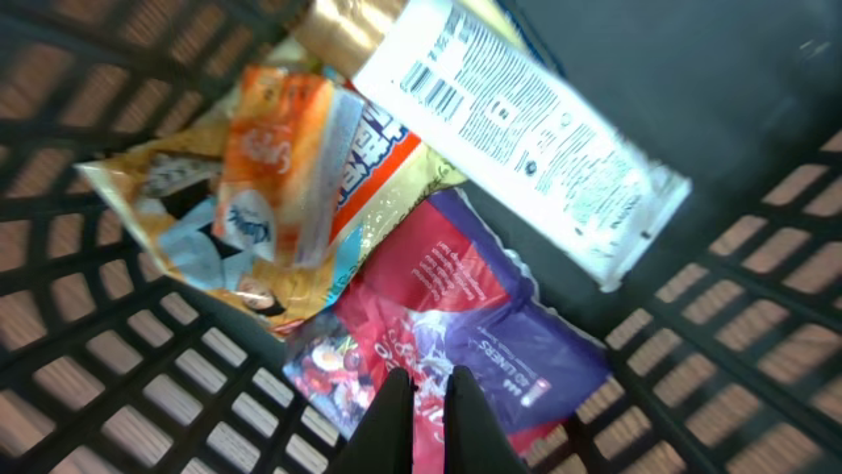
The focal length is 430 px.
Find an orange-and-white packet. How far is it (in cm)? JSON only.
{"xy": [296, 117], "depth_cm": 16.6}
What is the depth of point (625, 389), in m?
0.21
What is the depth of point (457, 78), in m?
0.16
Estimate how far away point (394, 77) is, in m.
0.16
